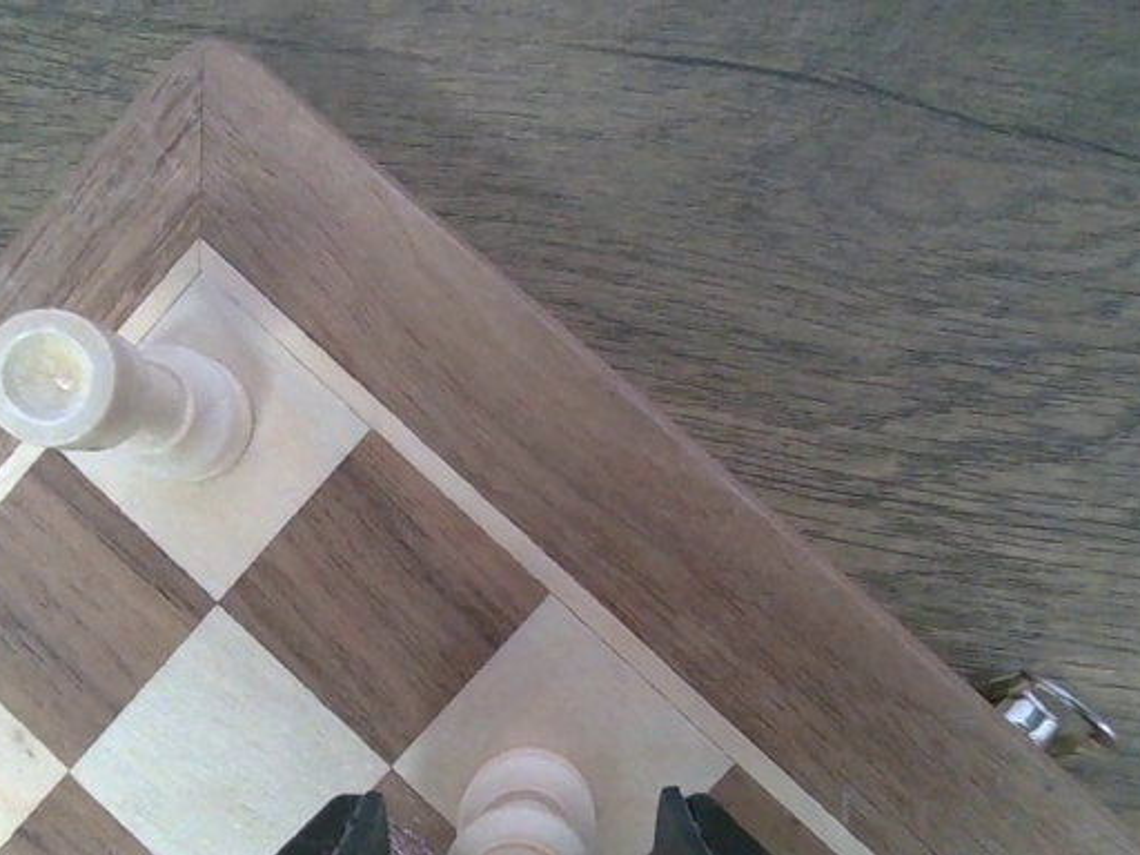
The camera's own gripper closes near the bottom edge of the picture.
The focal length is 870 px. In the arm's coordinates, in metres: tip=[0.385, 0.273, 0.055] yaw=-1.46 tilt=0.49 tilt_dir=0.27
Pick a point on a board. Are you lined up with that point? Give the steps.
Board: pixel (92, 677)
Where the gripper would land: (520, 847)
Error right in the image ≈ -0.057 m
Error up in the image ≈ 0.016 m
Image right, in the arm's axes = (cos(yaw), sin(yaw)) = (cos(-1.46), sin(-1.46)) = (0.111, -0.994)
Image up, in the arm's axes = (-sin(yaw), cos(yaw)) = (0.994, 0.111)
Move = error right * image right + error up * image up = -0.057 * (0.111, -0.994) + 0.016 * (0.994, 0.111) = (0.010, 0.058) m
New position = tip + move = (0.385, 0.273) + (0.010, 0.058) = (0.395, 0.331) m
Distance to move = sqrt(0.010^2 + 0.058^2) = 0.059 m
Lined up (within 0.02 m)? 0.059 >= 0.02, so no
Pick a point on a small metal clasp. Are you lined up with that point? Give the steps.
Small metal clasp: pixel (1060, 724)
Where the gripper would land: (520, 847)
Error right in the image ≈ 0.069 m
Error up in the image ≈ 0.010 m
Image right, in the arm's axes = (cos(yaw), sin(yaw)) = (cos(-1.46), sin(-1.46)) = (0.111, -0.994)
Image up, in the arm's axes = (-sin(yaw), cos(yaw)) = (0.994, 0.111)
Move = error right * image right + error up * image up = 0.069 * (0.111, -0.994) + 0.010 * (0.994, 0.111) = (0.018, -0.067) m
New position = tip + move = (0.385, 0.273) + (0.018, -0.067) = (0.403, 0.206) m
Distance to move = sqrt(0.018^2 + (-0.067)^2) = 0.069 m
Lined up (within 0.02 m)? 0.069 >= 0.02, so no
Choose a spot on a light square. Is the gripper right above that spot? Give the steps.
Light square: pixel (225, 755)
Where the gripper would land: (520, 847)
Error right in the image ≈ -0.039 m
Error up in the image ≈ 0.006 m
Image right, in the arm's axes = (cos(yaw), sin(yaw)) = (cos(-1.46), sin(-1.46)) = (0.111, -0.994)
Image up, in the arm's axes = (-sin(yaw), cos(yaw)) = (0.994, 0.111)
Move = error right * image right + error up * image up = -0.039 * (0.111, -0.994) + 0.006 * (0.994, 0.111) = (0.002, 0.039) m
New position = tip + move = (0.385, 0.273) + (0.002, 0.039) = (0.387, 0.312) m
Distance to move = sqrt(0.002^2 + 0.039^2) = 0.039 m
Lined up (within 0.02 m)? 0.039 >= 0.02, so no
